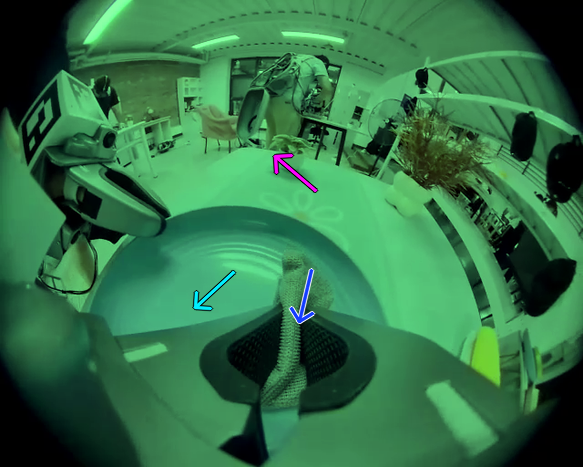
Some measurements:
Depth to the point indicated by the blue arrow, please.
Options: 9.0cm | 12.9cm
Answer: 9.0cm
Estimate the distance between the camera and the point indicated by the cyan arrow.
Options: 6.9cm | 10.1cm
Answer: 10.1cm
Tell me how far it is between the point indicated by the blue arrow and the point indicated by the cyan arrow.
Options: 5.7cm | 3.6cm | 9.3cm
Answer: 9.3cm
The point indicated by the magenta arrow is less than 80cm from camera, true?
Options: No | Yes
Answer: Yes
